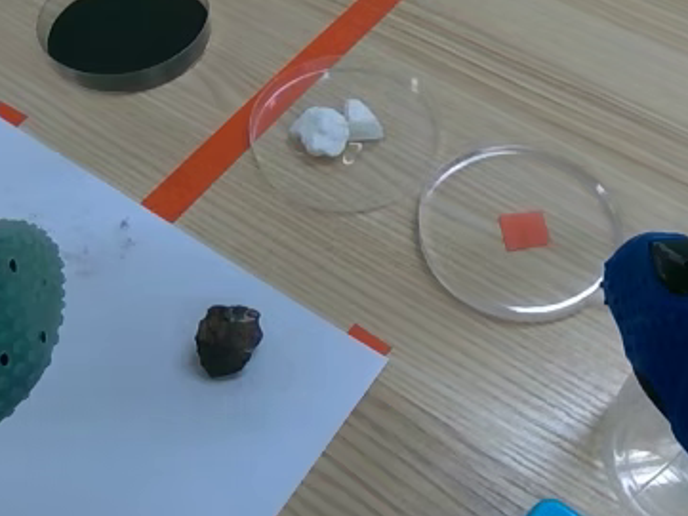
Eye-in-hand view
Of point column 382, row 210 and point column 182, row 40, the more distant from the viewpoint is point column 182, row 40.
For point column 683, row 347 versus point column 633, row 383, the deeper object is point column 633, row 383.
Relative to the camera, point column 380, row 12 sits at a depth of 40.8 cm.
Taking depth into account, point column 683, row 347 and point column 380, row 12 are 34.8 cm apart.
